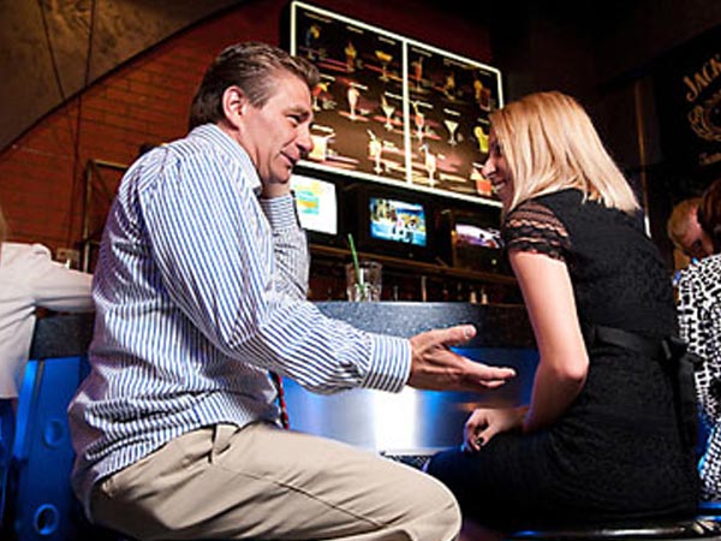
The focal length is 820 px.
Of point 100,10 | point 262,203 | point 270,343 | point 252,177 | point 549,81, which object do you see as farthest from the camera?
point 549,81

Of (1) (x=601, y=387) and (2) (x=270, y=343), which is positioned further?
(1) (x=601, y=387)

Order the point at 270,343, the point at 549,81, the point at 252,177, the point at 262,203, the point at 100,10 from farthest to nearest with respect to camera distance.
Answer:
the point at 549,81 → the point at 100,10 → the point at 262,203 → the point at 252,177 → the point at 270,343

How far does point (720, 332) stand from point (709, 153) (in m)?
3.59

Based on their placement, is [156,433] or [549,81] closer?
[156,433]

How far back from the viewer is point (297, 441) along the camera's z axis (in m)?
1.09

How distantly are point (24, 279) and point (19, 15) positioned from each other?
290cm

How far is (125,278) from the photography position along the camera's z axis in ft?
3.77

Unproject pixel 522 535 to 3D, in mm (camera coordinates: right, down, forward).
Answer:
(247, 404, 1253)

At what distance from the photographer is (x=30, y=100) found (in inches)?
166

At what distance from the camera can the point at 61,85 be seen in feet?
14.1

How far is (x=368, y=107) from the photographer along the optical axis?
4.84 meters

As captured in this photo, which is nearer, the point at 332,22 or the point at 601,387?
the point at 601,387

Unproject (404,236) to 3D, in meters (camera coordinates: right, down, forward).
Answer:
(0.25, -0.19, 4.61)

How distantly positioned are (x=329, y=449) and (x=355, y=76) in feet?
13.0

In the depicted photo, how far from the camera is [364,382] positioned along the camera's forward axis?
106cm

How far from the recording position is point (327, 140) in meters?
4.58

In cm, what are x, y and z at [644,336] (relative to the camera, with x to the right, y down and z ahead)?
(47, 11, 135)

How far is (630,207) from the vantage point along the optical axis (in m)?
1.46

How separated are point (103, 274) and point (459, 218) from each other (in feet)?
12.6

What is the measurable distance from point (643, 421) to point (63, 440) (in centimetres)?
123

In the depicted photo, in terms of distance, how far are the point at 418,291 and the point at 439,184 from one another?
2.19 feet

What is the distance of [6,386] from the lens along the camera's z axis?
180cm
